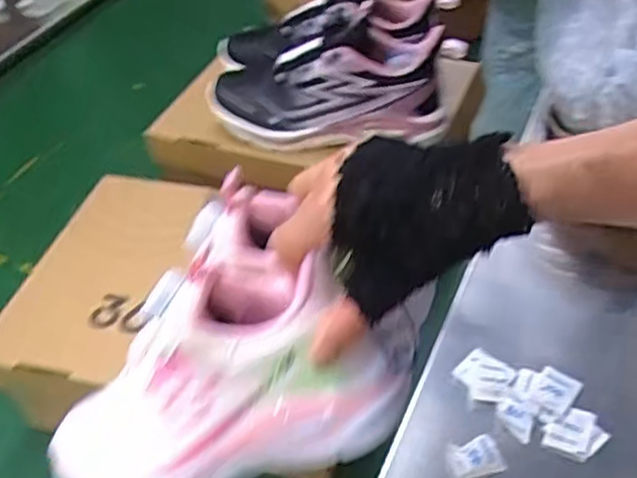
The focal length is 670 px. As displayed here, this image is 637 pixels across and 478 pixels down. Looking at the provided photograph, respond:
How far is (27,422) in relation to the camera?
2.114ft

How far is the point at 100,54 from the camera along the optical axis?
1239mm

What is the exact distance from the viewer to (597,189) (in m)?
0.323

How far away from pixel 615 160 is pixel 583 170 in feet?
0.062

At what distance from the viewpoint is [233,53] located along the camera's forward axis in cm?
79.9

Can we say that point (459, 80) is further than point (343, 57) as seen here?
Yes

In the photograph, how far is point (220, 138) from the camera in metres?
0.731

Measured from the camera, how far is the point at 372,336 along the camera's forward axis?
0.349 m

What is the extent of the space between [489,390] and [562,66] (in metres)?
0.326

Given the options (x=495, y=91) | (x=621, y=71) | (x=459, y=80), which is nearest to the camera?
(x=621, y=71)

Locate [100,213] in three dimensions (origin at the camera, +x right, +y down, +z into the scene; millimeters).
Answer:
(-209, -23, 668)

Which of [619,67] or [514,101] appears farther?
[514,101]

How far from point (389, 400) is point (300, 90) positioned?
40.9cm

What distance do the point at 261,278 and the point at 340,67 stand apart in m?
0.329

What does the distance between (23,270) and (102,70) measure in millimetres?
565

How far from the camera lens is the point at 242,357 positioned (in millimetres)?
344

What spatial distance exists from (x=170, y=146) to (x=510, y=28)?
2.059ft

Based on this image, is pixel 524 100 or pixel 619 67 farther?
pixel 524 100

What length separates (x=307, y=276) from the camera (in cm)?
33.4

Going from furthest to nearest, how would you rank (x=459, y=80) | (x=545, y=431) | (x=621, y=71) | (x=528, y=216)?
1. (x=459, y=80)
2. (x=621, y=71)
3. (x=545, y=431)
4. (x=528, y=216)

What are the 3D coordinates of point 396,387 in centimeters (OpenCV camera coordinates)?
(4.2, 8.0, 35.6)

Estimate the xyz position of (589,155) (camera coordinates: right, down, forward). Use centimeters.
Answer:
(13.2, -4.1, 32.3)

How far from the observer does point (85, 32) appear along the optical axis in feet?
4.004
